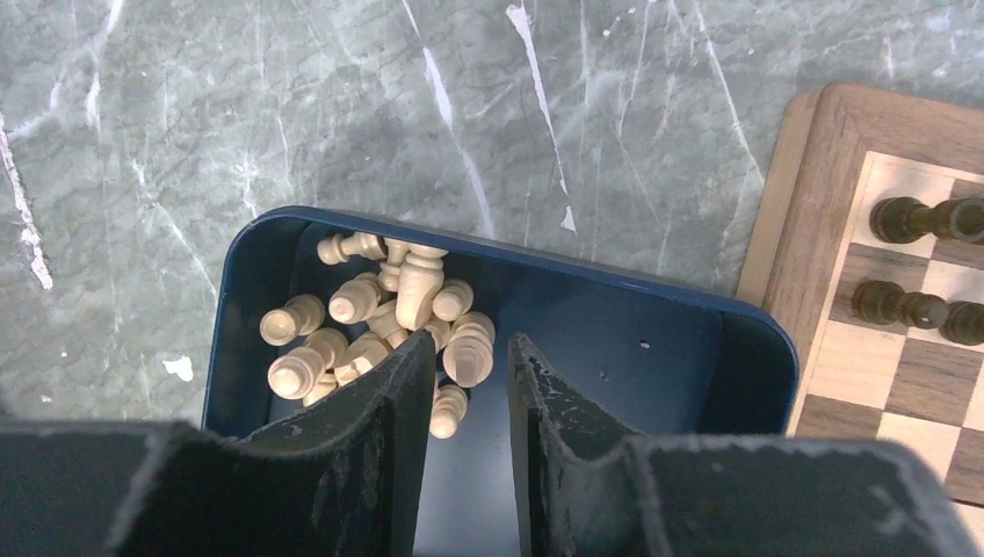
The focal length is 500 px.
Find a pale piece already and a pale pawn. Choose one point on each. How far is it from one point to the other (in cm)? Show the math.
Pale piece already: at (472, 331), depth ≈ 18.6 cm
Pale pawn: at (421, 269), depth ≈ 18.2 cm
Difference in the image plane ≈ 2.9 cm
Depth difference = 18.6 - 18.2 = 0.4 cm
Distance = √(difference in the image plane² + depth difference²) = √(2.9² + 0.4²) = 2.9 cm
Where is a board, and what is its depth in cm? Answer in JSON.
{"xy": [873, 144], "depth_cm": 17.8}
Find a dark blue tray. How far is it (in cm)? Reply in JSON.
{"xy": [678, 354], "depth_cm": 21.1}
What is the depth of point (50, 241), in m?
0.213
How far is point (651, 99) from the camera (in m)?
0.202
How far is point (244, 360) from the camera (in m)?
0.177
